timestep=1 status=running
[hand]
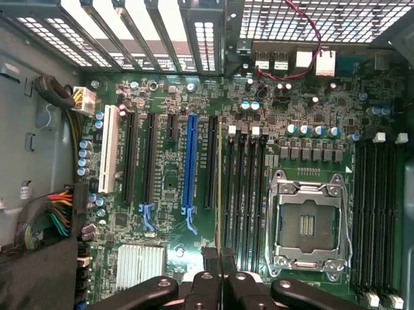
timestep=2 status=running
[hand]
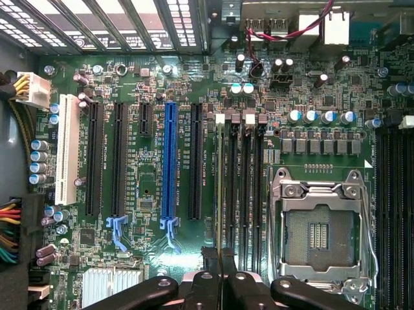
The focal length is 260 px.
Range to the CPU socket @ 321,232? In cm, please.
I'd estimate 20 cm.

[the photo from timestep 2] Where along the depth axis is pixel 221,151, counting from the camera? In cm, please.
Its depth is about 20 cm.

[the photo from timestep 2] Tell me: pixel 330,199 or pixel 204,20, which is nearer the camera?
Going with pixel 204,20.

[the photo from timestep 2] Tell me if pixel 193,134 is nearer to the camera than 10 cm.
No

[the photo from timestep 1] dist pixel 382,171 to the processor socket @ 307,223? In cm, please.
The distance is about 9 cm.

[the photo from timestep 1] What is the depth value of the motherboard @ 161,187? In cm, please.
25 cm, roughly.

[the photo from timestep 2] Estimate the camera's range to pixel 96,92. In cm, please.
It's 21 cm away.

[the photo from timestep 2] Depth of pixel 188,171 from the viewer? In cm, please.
21 cm.

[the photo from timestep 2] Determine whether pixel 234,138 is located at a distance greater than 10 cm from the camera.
Yes

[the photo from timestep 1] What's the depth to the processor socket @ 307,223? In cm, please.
Approximately 24 cm.

